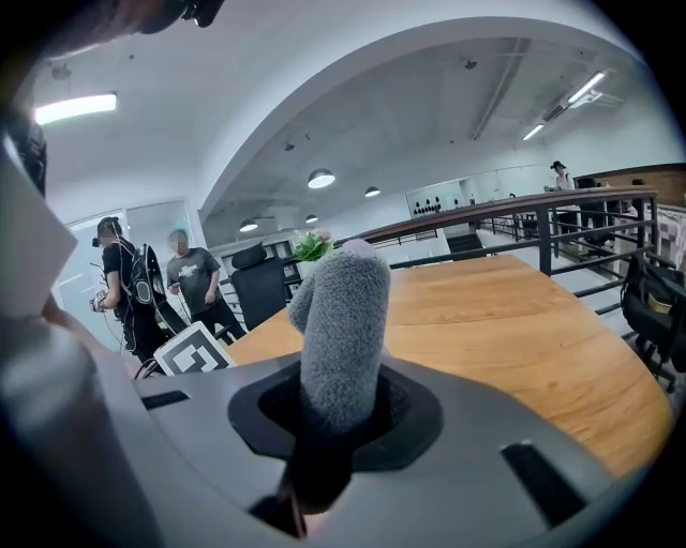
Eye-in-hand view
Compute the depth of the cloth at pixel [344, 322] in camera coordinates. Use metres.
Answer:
~0.066 metres
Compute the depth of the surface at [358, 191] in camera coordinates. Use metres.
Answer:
~5.196 metres
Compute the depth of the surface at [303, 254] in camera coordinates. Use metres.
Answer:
~0.625 metres
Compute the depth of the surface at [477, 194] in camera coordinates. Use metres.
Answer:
~4.016 metres
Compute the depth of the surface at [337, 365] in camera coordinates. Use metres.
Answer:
~0.062 metres
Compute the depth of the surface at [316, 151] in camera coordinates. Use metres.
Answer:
~3.066 metres
